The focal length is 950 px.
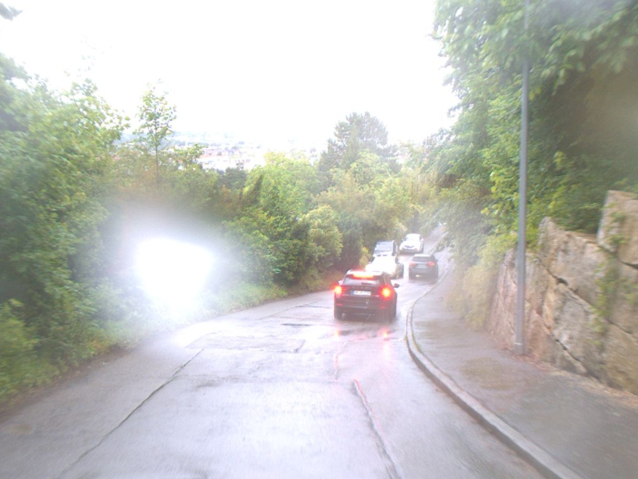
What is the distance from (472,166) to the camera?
31837mm

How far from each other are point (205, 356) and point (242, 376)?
9.52 feet

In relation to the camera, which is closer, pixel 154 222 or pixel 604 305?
pixel 604 305

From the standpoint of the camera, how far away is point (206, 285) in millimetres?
29075

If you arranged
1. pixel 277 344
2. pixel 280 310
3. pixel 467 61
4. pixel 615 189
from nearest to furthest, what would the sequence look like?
pixel 615 189
pixel 467 61
pixel 277 344
pixel 280 310

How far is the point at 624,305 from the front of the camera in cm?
1114

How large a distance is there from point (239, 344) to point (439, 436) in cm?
1108

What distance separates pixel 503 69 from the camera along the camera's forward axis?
15.1 metres

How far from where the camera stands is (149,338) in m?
20.2

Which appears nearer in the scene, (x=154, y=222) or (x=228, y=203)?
(x=154, y=222)

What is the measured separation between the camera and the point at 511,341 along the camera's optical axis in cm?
1777

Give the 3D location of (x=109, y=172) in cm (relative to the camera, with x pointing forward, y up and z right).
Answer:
(2100, 142, -465)

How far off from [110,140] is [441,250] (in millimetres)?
15687

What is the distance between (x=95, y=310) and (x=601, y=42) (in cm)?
926

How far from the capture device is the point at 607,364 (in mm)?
11340

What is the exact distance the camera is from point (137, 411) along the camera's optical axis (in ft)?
34.2

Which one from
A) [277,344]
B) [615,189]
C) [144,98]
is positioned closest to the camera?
[615,189]

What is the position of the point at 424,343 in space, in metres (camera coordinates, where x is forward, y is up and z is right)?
(18.96, -1.99, 2.10)

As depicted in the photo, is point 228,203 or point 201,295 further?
point 228,203

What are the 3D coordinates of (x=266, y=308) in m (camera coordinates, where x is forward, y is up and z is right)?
(32.35, -2.25, -1.79)

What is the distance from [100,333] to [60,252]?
268 cm

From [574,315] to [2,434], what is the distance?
7805 millimetres

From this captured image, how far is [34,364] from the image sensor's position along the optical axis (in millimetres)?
12025
